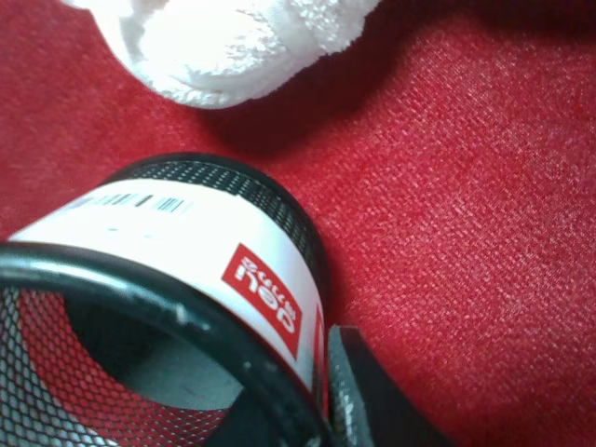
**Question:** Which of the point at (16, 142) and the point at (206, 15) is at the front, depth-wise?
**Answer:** The point at (206, 15)

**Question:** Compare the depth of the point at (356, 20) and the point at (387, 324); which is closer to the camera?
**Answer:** The point at (356, 20)

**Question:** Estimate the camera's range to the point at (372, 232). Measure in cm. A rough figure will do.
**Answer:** 20 centimetres

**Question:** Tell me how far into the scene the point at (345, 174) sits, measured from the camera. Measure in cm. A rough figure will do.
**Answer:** 20 centimetres

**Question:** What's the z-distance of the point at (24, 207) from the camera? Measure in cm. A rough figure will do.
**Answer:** 21 centimetres

